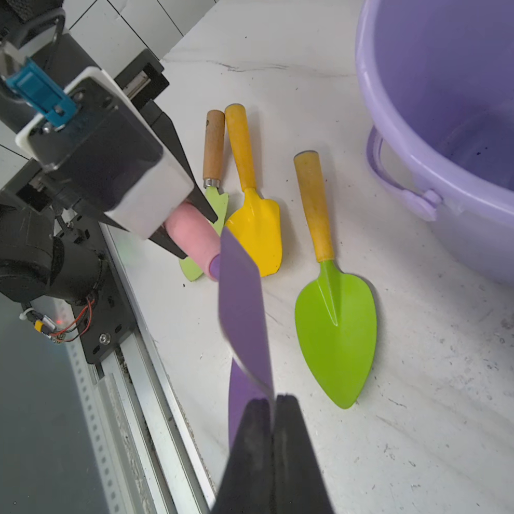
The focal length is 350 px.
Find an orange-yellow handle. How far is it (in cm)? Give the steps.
Pixel: (308, 159)
Endpoints: (305, 151), (327, 259)
Apparent size = sqrt((327 - 305)**2 + (259 - 151)**2) = 110 px
Real size ~ 10.1 cm
Distance from the camera = focal length * real size / apparent size = 350 * 10.1 / 110 = 32.1 cm
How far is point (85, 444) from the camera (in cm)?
37.0
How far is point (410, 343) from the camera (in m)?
0.281
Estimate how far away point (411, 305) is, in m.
0.291
